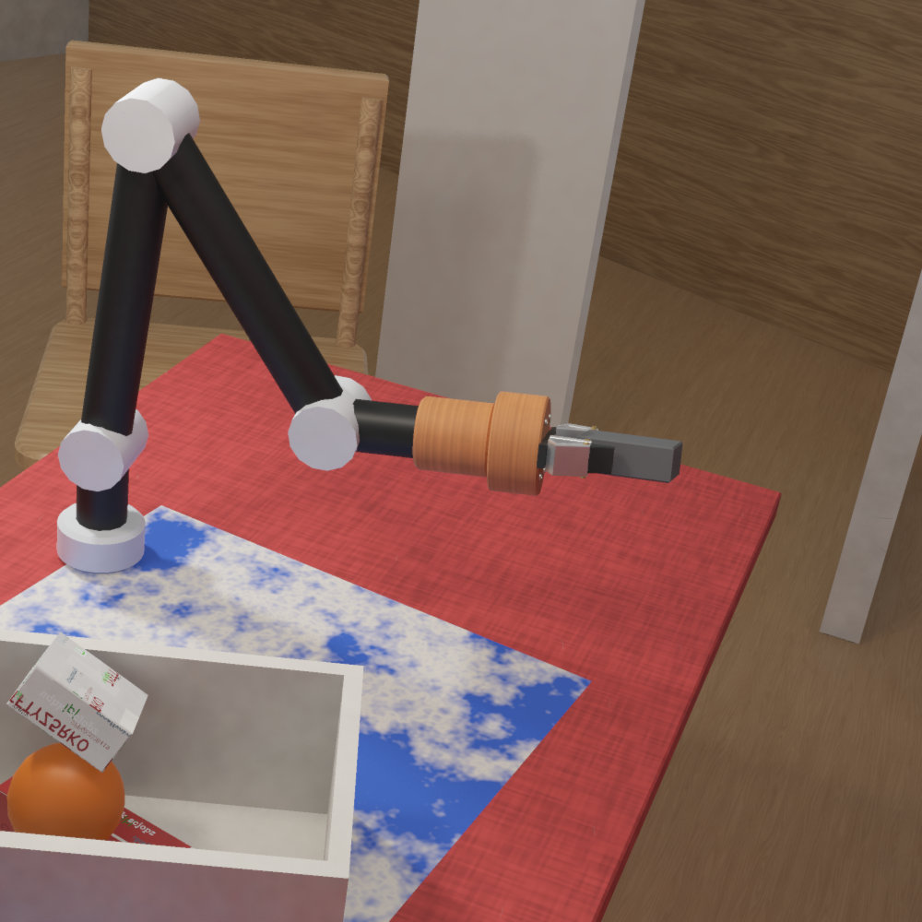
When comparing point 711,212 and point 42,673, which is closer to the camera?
point 42,673

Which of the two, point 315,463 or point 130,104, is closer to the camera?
point 130,104

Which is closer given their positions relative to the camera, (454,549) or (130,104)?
(130,104)

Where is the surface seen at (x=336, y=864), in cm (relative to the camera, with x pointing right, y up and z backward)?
(-6.9, -22.3, -89.3)

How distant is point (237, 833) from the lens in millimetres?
1075

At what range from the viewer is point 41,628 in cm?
125.5

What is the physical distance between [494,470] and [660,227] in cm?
286.4

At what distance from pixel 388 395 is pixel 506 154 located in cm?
114.3

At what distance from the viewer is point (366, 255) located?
7.414ft

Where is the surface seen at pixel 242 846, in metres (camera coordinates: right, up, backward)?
(-0.144, -0.254, -1.065)

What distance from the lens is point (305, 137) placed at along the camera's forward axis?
7.124ft

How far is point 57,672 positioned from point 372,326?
2.620 m

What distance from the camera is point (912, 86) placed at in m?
3.469

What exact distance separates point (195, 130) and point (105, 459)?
0.889 ft

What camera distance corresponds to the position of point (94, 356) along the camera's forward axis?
1257 millimetres

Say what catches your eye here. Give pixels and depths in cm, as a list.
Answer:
- box (79, 702): 94.3 cm

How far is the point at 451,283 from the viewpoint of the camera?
2.876 metres

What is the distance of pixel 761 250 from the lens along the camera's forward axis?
3.821 meters
